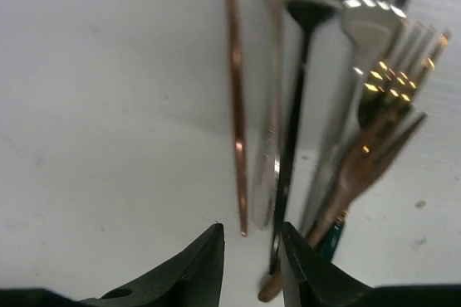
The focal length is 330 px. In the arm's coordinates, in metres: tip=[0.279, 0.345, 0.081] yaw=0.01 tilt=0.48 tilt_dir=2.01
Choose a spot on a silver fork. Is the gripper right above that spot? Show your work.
Silver fork: pixel (373, 12)
Spot straight below the gripper: (273, 182)
Offset right in the picture ≈ 0.046 m
Offset up in the picture ≈ 0.089 m
Picture right, in the arm's axes = (cos(yaw), sin(yaw)) = (cos(0.01), sin(0.01)) = (1.000, 0.010)
Picture up, in the arm's axes = (-sin(yaw), cos(yaw)) = (-0.010, 1.000)
Move = offset right * picture right + offset up * picture up = 0.046 * (1.000, 0.010) + 0.089 * (-0.010, 1.000) = (0.045, 0.089) m
New position = tip + move = (0.279, 0.345) + (0.045, 0.089) = (0.324, 0.434) m
Length of the move = sqrt(0.045^2 + 0.089^2) = 0.100 m
Lined up (within 0.02 m)? 0.100 >= 0.02, so no
